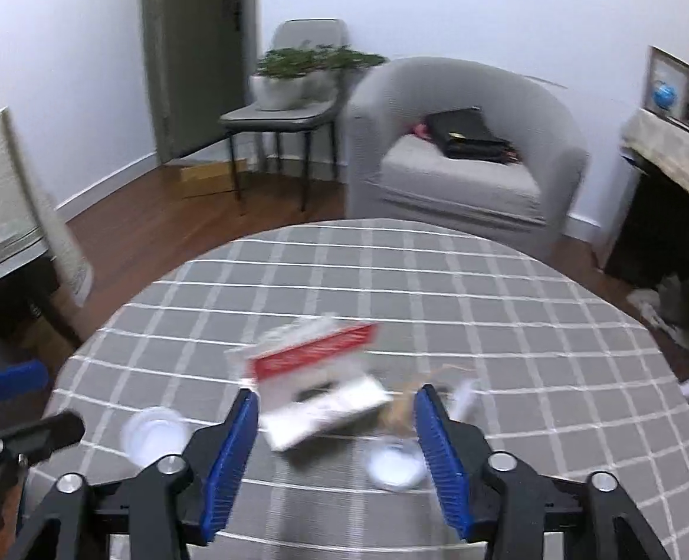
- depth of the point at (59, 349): 86.1 cm
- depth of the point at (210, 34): 203.8 cm
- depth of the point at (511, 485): 6.4 cm
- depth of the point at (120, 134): 177.2 cm
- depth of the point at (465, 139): 107.4 cm
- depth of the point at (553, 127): 88.8 cm
